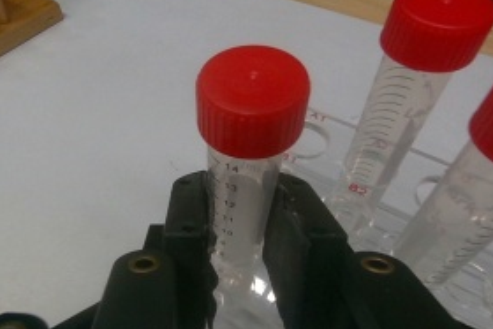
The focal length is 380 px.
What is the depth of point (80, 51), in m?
0.294
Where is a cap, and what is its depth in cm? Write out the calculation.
Pixel: (442, 11)
Endpoints: (391, 10), (483, 41)
Size in the image = √((483 - 391)² + (41 - 10)²) = 97 px
Real size ≈ 2.0 cm
Distance = focal length × real size / size in the image = 380 × 2.0 / 97 = 7.8 cm
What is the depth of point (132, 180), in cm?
21.7
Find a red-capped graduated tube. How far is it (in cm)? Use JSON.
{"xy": [254, 80], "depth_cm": 5.6}
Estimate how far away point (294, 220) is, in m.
0.080
